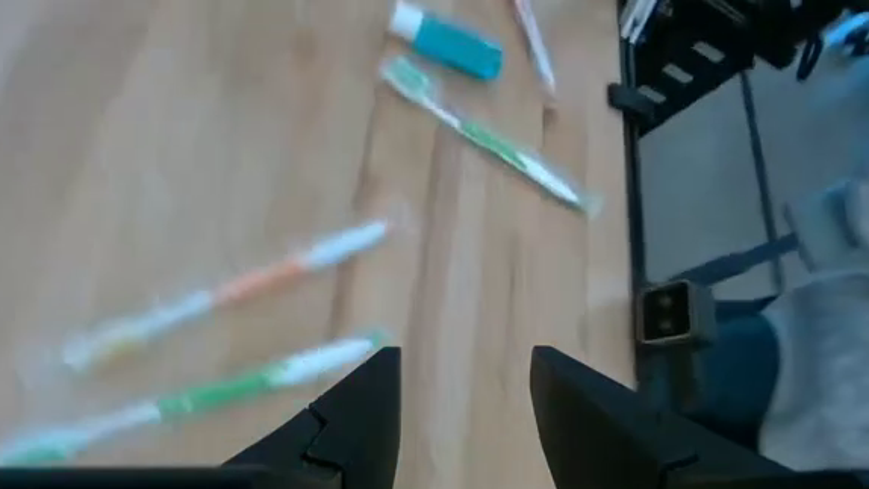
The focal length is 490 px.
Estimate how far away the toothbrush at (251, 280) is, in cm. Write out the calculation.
Actual span ≈ 17.6 cm
Edges: (64, 360), (386, 224)
Span in pixels = √((386 - 64)² + (360 - 224)²) = 350 px
Depth = focal length · actual span / span in pixels = 490 · 17.6 / 350 = 24.6 cm
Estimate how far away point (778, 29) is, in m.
0.590
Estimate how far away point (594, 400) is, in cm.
7.7
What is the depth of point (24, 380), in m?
0.207
